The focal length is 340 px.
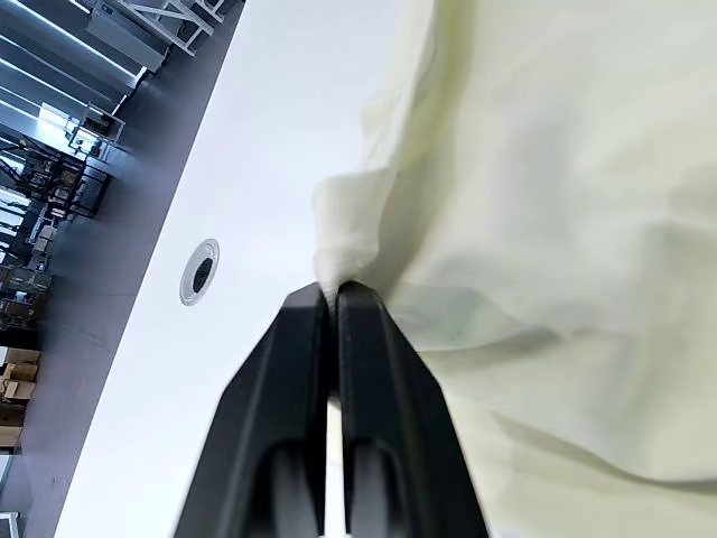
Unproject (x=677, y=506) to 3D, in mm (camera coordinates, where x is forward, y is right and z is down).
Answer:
(72, 70, 49)

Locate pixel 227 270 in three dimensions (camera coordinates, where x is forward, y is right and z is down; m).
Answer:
(0.280, -0.106, -0.010)

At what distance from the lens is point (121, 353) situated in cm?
36.9

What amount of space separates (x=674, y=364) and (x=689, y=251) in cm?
2.9

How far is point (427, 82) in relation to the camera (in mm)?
165

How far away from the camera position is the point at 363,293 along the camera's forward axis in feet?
0.258

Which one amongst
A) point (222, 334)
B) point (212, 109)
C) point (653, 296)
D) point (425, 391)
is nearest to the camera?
point (425, 391)

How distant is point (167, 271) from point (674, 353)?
15.47 inches

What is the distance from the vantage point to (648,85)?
0.106 meters

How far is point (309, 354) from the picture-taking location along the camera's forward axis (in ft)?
0.212

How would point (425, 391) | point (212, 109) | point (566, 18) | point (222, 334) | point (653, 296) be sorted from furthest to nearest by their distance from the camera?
point (212, 109), point (222, 334), point (566, 18), point (653, 296), point (425, 391)

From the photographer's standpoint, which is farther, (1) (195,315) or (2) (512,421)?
(1) (195,315)

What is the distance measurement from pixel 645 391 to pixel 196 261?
0.329m

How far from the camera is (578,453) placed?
0.087m

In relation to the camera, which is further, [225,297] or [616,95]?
[225,297]

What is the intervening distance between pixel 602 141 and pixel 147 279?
427mm

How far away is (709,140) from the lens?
0.294ft

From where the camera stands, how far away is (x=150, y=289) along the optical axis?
374 millimetres

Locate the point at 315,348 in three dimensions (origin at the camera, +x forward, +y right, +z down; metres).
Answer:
(0.066, -0.008, 0.013)

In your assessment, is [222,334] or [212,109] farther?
[212,109]

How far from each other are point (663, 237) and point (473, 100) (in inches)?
3.76

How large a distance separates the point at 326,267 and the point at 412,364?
3.3 centimetres

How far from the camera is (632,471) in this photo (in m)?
0.080
